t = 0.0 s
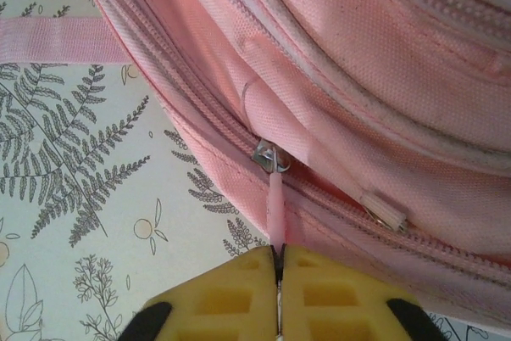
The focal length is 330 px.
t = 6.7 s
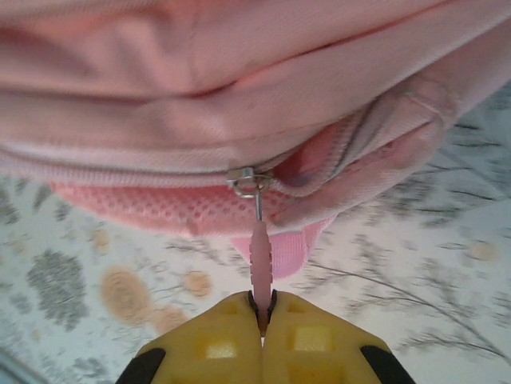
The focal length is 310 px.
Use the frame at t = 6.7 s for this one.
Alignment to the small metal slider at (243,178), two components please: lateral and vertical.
5 mm left / 36 mm up
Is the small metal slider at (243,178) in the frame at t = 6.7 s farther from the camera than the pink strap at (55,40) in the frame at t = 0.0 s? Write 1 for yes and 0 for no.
0
